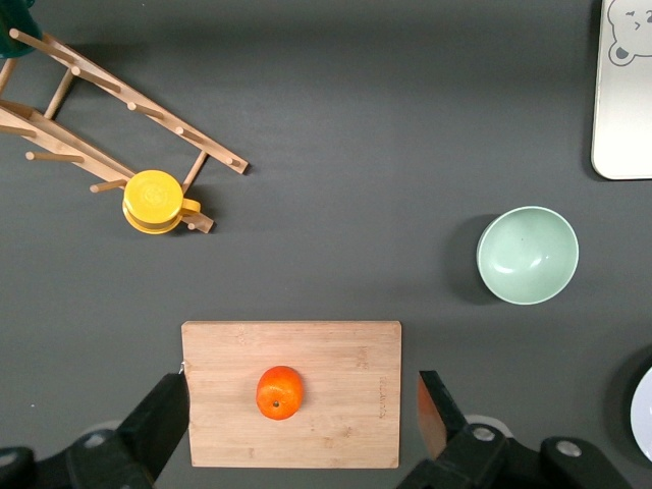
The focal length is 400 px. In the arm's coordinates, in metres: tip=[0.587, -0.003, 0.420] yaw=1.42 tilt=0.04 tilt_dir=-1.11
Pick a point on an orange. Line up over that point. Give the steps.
Orange: at (279, 391)
Going straight down, the gripper lands at: (332, 258)
Error right in the picture ≈ -0.075 m
Error up in the picture ≈ -0.178 m
Picture right, in the arm's axes = (cos(yaw), sin(yaw)) = (cos(1.42), sin(1.42)) = (0.150, 0.989)
Picture up, in the arm's axes = (-sin(yaw), cos(yaw)) = (-0.989, 0.150)
Move = error right × picture right + error up × picture up = -0.075 × (0.150, 0.989) + (-0.178) × (-0.989, 0.150) = (0.165, -0.101) m
Target = tip + move = (0.587, -0.003) + (0.165, -0.101) = (0.752, -0.104) m
Length of the move = √(0.165² + (-0.101)²) = 0.193 m
Lined up before moving (within 0.02 m)? 0.193 ≥ 0.02, so no
